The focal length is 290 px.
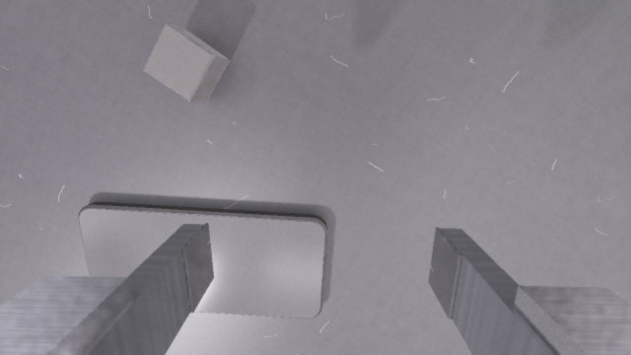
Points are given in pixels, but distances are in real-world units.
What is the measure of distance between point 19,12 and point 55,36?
0.065ft

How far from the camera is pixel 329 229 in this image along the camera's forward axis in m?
0.181

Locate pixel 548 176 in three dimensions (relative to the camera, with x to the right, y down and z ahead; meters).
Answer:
(0.135, -0.001, 0.169)

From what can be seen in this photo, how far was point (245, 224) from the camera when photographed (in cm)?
17.2

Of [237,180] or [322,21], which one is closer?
[322,21]

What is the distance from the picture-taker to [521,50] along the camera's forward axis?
15.0 centimetres

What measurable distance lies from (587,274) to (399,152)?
149 millimetres

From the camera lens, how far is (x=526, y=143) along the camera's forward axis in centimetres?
16.4

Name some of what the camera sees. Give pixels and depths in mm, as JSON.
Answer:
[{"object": "phone", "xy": [243, 248], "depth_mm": 177}, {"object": "block", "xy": [185, 63], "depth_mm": 132}]

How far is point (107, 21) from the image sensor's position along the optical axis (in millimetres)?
150

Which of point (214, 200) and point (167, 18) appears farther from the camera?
point (214, 200)

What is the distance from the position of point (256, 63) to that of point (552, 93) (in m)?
0.159

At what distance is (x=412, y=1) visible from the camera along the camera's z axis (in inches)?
5.71

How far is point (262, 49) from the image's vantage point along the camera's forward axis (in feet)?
0.501

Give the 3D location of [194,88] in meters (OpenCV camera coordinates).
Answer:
(-0.056, -0.041, 0.135)

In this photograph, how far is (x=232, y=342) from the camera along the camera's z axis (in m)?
0.208

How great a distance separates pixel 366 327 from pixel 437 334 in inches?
1.96
